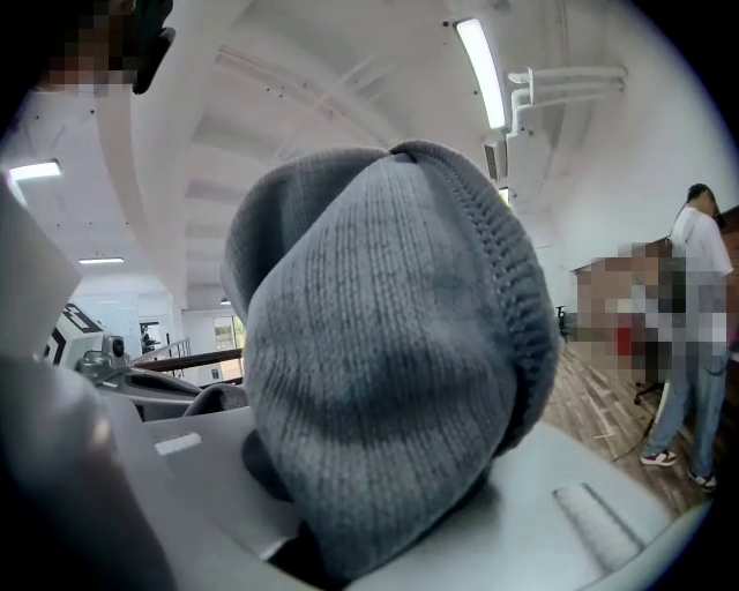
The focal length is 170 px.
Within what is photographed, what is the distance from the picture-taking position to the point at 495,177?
183.0 cm

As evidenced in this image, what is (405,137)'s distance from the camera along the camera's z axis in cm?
184.0

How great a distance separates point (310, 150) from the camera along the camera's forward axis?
76.99 inches

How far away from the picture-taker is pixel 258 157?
1.807 meters
